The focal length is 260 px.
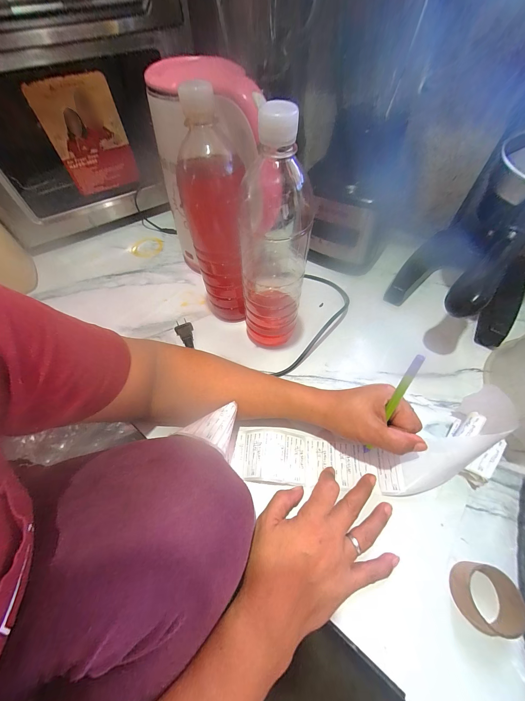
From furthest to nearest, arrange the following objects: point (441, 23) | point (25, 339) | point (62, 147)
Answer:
1. point (62, 147)
2. point (441, 23)
3. point (25, 339)

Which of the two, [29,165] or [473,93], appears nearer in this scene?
[473,93]

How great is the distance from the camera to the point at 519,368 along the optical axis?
326 millimetres

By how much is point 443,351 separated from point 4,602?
1.643ft

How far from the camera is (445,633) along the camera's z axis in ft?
0.753

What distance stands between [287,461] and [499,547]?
0.723 ft

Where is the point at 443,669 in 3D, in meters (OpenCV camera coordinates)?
(0.149, 0.264, 0.218)

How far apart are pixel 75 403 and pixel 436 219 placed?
0.679 m

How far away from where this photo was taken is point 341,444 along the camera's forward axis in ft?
1.042

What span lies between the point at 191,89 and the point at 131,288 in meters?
0.331

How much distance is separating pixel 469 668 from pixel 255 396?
0.288 metres

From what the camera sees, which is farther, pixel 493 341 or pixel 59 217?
pixel 59 217

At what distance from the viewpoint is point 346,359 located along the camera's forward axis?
38.3cm

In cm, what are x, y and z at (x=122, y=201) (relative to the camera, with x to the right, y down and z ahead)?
(-30.1, -31.9, 56.6)

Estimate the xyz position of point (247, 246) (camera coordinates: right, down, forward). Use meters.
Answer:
(-0.017, -0.123, 0.313)

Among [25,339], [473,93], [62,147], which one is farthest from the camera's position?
[62,147]

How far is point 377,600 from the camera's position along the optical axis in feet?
0.794

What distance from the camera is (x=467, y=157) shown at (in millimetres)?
458

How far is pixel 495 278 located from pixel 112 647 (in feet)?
1.510

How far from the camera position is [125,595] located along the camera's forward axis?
0.170 metres

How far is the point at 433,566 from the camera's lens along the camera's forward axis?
0.253m

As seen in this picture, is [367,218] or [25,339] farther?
[367,218]

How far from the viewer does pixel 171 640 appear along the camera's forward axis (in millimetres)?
180
